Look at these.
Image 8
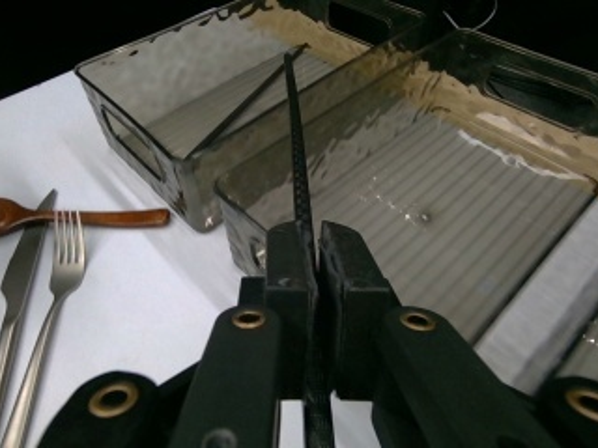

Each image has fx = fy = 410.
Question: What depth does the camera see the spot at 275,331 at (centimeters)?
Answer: 6.5

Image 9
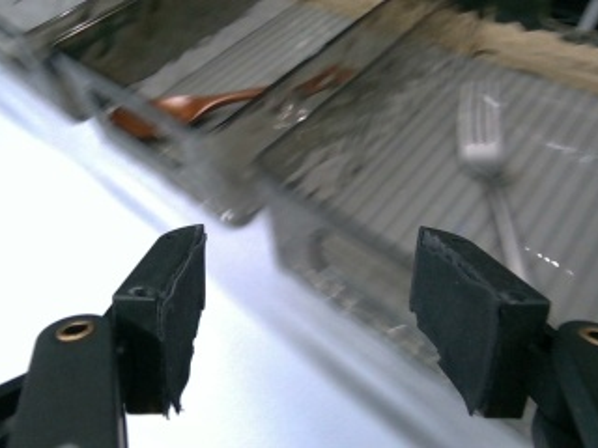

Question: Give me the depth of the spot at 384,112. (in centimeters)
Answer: 25.1

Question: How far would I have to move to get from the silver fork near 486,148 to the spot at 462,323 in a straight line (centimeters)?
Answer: 21.6

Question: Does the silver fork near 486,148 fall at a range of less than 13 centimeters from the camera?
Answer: No

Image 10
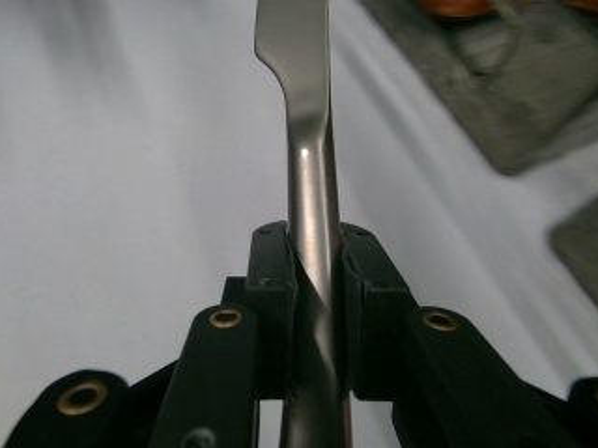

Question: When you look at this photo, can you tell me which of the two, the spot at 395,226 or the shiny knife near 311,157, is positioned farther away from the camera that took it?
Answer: spot at 395,226

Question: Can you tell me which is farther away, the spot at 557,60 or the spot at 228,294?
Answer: spot at 557,60

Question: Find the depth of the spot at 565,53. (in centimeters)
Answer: 14.4

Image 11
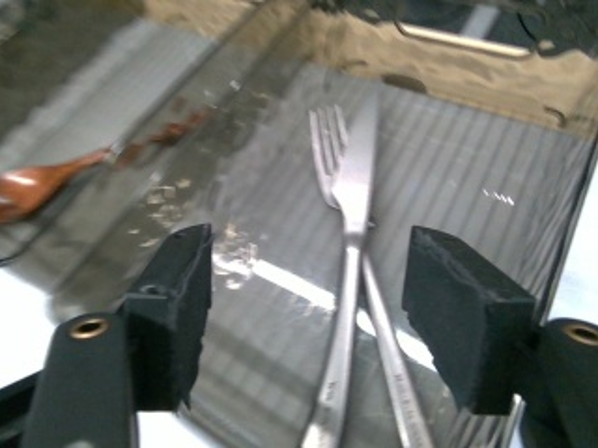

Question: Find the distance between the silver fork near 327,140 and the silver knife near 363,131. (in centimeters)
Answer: 2.4

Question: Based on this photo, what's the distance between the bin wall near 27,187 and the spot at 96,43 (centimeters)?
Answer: 17.3

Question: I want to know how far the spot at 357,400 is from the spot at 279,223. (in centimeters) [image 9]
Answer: 8.7

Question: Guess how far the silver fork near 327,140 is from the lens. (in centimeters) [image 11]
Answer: 27.1

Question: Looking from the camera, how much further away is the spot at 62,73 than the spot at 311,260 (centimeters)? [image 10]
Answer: 13.0

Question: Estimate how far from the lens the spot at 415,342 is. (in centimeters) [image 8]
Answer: 6.5

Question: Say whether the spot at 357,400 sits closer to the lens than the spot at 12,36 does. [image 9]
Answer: Yes

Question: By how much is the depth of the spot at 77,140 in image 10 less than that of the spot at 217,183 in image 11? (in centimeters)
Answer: 5.5

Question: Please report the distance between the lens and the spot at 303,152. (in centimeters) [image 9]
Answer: 19.5

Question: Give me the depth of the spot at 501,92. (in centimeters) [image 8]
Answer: 34.8

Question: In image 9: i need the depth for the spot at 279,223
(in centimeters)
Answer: 18.6

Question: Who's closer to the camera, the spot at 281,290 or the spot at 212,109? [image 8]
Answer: spot at 281,290

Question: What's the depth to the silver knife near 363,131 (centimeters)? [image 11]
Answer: 27.0

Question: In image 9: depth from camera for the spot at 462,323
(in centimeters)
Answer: 8.3

